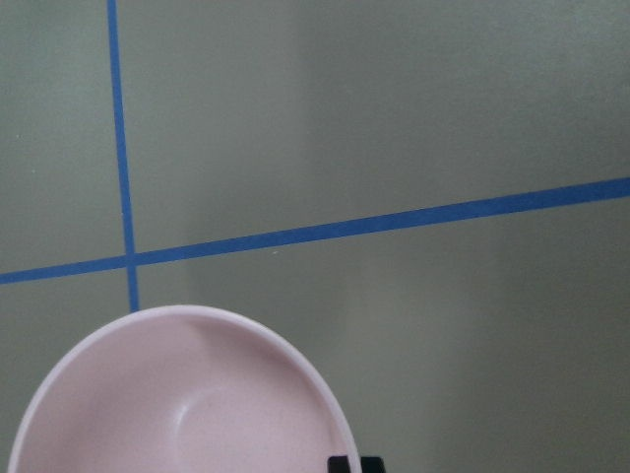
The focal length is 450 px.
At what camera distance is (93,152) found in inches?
15.44

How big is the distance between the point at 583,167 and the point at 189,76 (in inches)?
10.99

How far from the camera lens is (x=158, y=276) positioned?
14.14 inches

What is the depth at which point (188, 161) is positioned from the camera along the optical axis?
35.1cm

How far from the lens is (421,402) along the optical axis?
10.86 inches

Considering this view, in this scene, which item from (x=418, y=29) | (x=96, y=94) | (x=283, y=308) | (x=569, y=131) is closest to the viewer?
(x=569, y=131)

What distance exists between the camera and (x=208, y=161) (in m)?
0.344

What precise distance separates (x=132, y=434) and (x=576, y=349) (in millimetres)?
226

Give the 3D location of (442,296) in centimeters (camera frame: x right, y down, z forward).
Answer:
(7.6, 3.7, 27.3)

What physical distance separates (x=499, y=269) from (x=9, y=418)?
0.448 m

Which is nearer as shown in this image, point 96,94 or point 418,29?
point 418,29

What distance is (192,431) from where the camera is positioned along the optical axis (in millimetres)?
198

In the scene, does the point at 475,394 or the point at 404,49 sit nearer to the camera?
the point at 475,394

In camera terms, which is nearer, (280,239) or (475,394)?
(475,394)

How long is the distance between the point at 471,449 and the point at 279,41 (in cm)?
29.3

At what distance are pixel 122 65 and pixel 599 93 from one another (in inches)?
13.77

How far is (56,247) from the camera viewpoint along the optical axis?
40.5 centimetres

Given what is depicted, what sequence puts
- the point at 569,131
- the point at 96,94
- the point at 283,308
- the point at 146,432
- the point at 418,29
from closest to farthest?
the point at 146,432 → the point at 569,131 → the point at 418,29 → the point at 283,308 → the point at 96,94

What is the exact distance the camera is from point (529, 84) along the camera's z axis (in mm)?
258

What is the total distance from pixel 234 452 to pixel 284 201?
16.9 cm

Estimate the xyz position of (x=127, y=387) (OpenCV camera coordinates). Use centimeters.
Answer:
(-7.7, 6.2, 18.5)

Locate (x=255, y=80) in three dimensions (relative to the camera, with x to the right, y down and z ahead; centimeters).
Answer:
(-4.3, -11.2, 32.9)

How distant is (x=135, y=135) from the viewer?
0.373 meters
